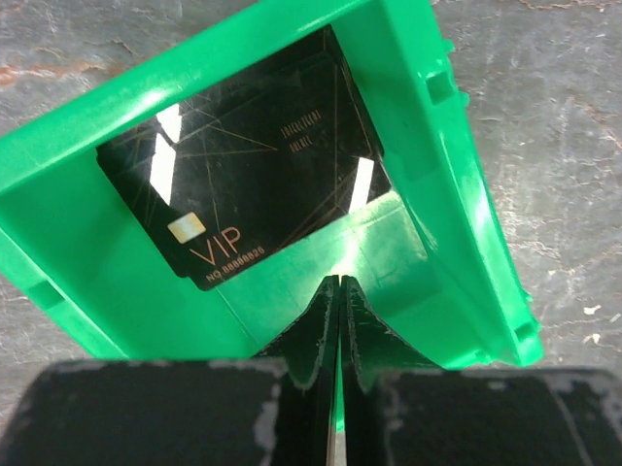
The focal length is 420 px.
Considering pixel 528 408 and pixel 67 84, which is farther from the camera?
pixel 67 84

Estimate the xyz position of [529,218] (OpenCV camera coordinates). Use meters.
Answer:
(0.115, -0.007, 0.212)

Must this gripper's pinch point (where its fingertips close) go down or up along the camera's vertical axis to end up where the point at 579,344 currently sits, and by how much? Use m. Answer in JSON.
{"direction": "down", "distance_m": 0.052}

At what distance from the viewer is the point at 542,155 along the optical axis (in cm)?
19.8

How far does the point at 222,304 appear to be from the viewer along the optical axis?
0.644ft

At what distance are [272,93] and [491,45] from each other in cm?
10.1

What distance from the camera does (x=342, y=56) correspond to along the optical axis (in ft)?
0.469

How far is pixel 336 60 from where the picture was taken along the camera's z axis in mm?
143

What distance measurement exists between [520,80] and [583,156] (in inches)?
2.23

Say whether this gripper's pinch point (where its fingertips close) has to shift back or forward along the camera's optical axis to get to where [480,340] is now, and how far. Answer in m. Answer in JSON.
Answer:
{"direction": "forward", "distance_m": 0.035}

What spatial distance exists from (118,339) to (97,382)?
0.095 metres

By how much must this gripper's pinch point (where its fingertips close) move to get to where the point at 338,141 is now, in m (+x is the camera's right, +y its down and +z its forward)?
(0.000, -0.052, 0.004)

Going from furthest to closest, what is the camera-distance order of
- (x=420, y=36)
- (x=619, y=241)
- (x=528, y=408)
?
(x=619, y=241)
(x=420, y=36)
(x=528, y=408)

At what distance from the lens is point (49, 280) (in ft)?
0.356

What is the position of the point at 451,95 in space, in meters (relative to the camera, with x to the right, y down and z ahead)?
(0.035, -0.034, 0.102)

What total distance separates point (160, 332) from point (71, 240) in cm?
4.1

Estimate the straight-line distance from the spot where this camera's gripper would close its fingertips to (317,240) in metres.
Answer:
0.052

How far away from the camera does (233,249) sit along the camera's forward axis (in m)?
0.162

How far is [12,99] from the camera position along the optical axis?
16.2 cm

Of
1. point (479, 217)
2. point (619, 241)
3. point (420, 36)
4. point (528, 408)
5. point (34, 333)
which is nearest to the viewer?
point (528, 408)

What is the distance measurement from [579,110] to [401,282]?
120 mm

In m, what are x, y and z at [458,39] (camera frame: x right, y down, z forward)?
(0.062, -0.082, 0.172)

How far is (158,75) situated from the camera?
0.304 ft

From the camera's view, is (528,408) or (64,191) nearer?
(528,408)

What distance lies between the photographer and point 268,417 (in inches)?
1.30

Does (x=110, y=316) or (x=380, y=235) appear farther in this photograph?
(x=380, y=235)
